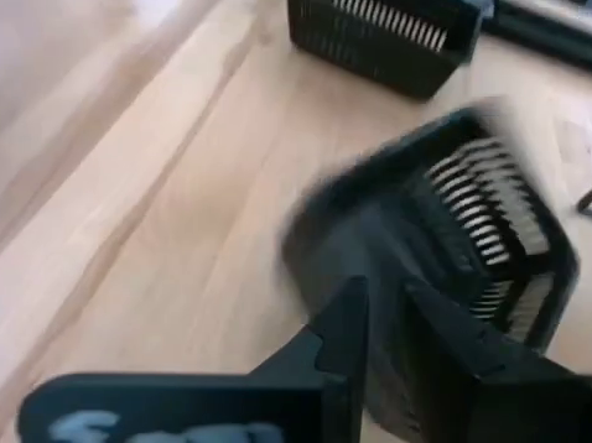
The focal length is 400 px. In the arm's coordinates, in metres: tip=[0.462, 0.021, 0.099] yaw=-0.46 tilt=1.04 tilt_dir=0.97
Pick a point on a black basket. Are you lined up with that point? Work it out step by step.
Black basket: at (399, 40)
Going straight down, the gripper lands at: (315, 392)
Error right in the picture ≈ 0.043 m
Error up in the picture ≈ 0.248 m
Picture right, in the arm's axes = (cos(yaw), sin(yaw)) = (cos(-0.46), sin(-0.46)) = (0.896, -0.444)
Picture up, in the arm's axes = (-sin(yaw), cos(yaw)) = (0.444, 0.896)
Move = error right × picture right + error up × picture up = 0.043 × (0.896, -0.444) + 0.248 × (0.444, 0.896) = (0.149, 0.203) m
Goal = tip + move = (0.462, 0.021) + (0.149, 0.203) = (0.611, 0.224) m
Length of the move = √(0.149² + 0.203²) = 0.252 m
Lined up (within 0.02 m)? 0.252 ≥ 0.02, so no
